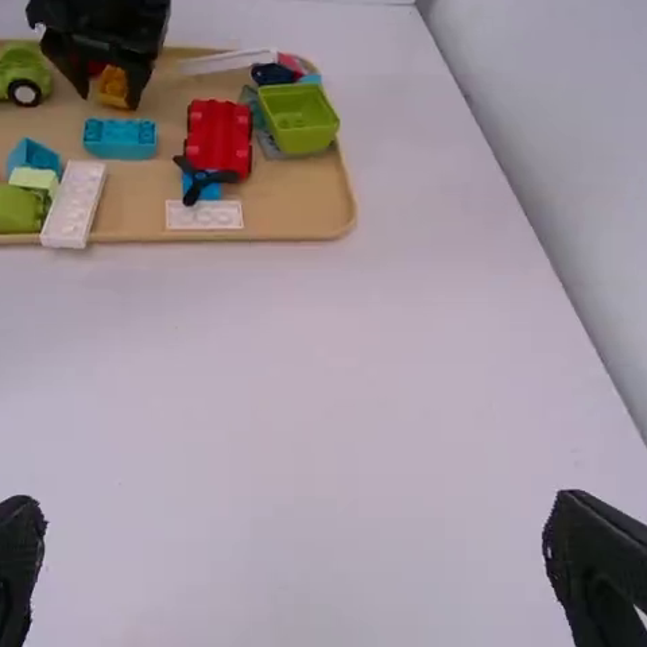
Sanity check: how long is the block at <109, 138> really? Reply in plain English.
About 63 millimeters.
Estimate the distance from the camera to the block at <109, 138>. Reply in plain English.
It's roughly 471 millimeters from the lens.
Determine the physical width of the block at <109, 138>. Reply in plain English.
It measures about 36 millimeters.
